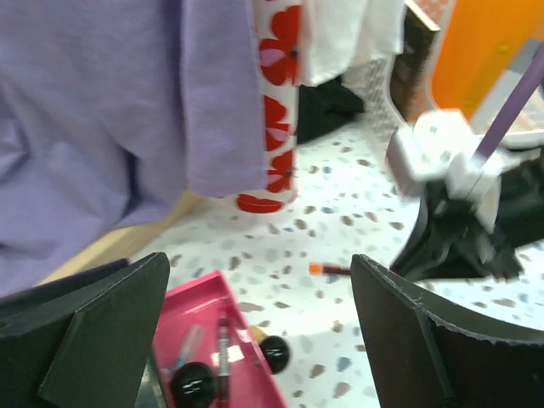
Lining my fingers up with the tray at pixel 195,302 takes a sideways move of 67 mm to the left.
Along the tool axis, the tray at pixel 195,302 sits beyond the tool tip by 57 mm.
